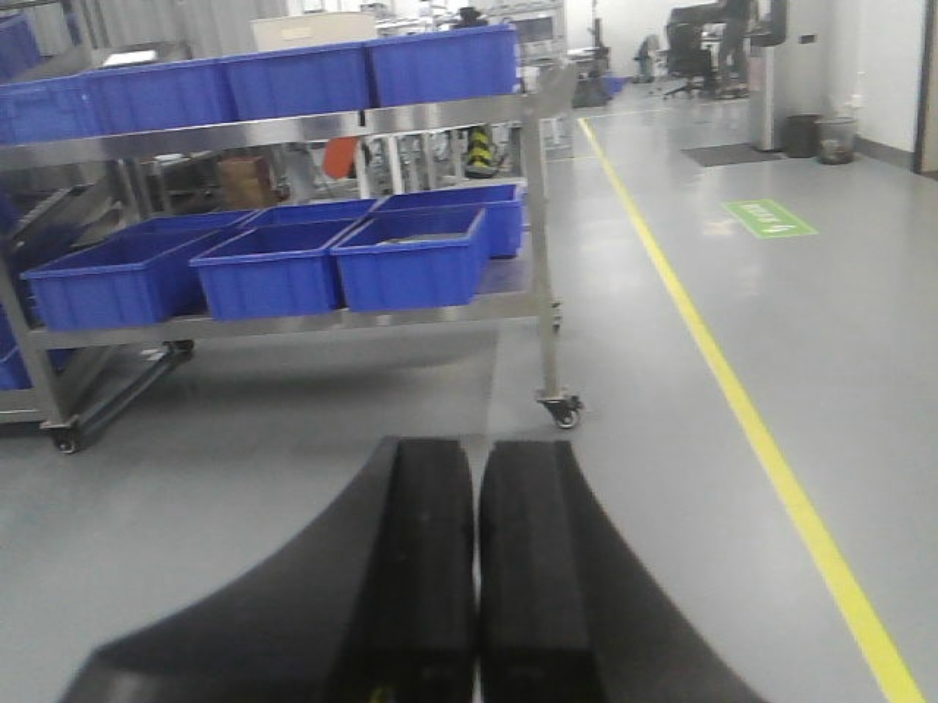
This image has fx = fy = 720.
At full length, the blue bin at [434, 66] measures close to 35 cm.
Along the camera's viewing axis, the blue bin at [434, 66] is 170 cm out.
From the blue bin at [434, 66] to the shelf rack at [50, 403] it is 150 cm.
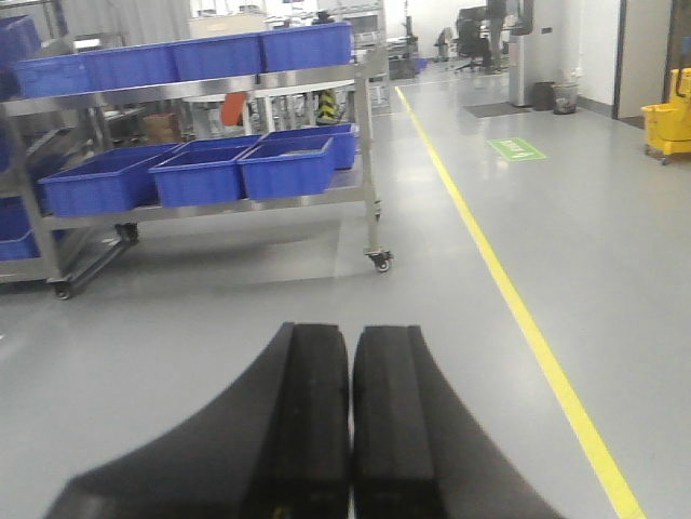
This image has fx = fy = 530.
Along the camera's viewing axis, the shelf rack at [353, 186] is 223 cm out.
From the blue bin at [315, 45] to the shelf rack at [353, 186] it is 57 cm.
